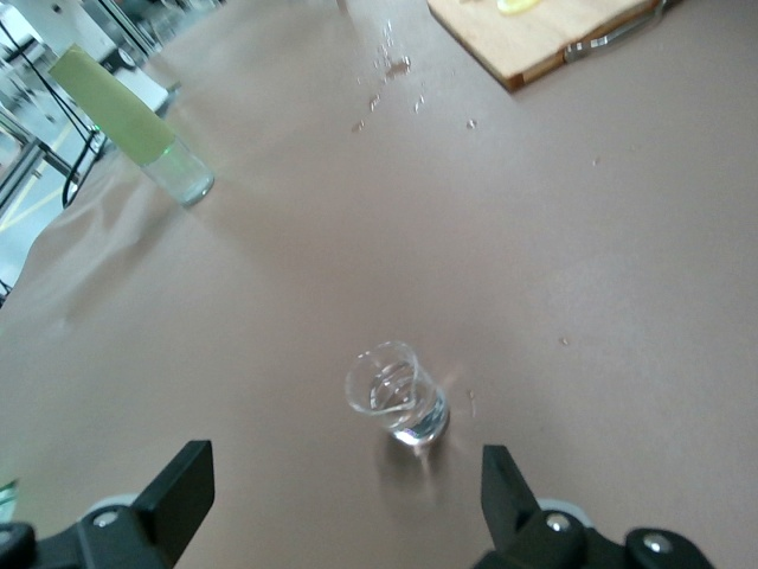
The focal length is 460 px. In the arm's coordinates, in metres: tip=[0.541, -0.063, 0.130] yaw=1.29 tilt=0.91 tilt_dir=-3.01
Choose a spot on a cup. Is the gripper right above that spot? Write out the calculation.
Cup: at (387, 385)
Where the gripper would land: (472, 526)
Offset right in the image ≈ -0.045 m
Offset up in the image ≈ 0.095 m
Image right, in the arm's axes = (cos(yaw), sin(yaw)) = (cos(1.29), sin(1.29)) = (0.277, 0.961)
Image up, in the arm's axes = (-sin(yaw), cos(yaw)) = (-0.961, 0.277)
Move = offset right · image right + offset up · image up = -0.045 · (0.277, 0.961) + 0.095 · (-0.961, 0.277) = (-0.104, -0.017) m
New position = tip + move = (0.541, -0.063) + (-0.104, -0.017) = (0.437, -0.080) m
Length of the move = √((-0.104)² + (-0.017)²) = 0.105 m
Lined up (within 0.02 m)? 0.105 ≥ 0.02, so no
